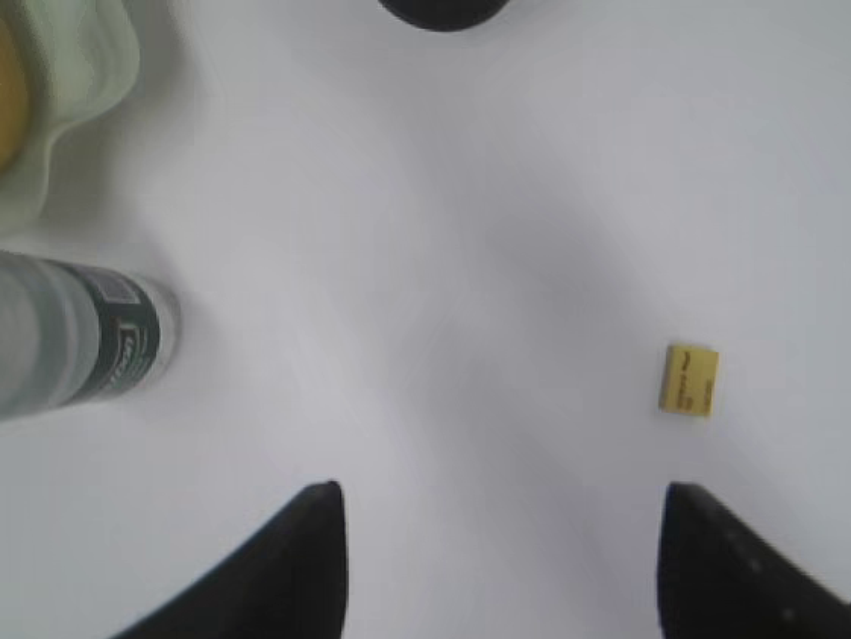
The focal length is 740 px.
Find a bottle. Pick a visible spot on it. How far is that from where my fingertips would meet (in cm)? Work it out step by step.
Where the fingertips would meet: pixel (502, 556), depth ≈ 12.0 cm
Bottle: pixel (85, 333), depth ≈ 25.7 cm
Forward = object depth - fingertip depth = 25.7 - 12.0 = 13.7 cm
Right of the fingertips ≈ -13.9 cm
Down from the fingertips ≈ -3.6 cm
Straight-line distance = √(forward² + right² + down²) = √(13.7² + (-13.9)² + (-3.6)²) = 19.8 cm
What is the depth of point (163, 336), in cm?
31.8
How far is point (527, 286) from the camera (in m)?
0.35
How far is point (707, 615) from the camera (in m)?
0.10
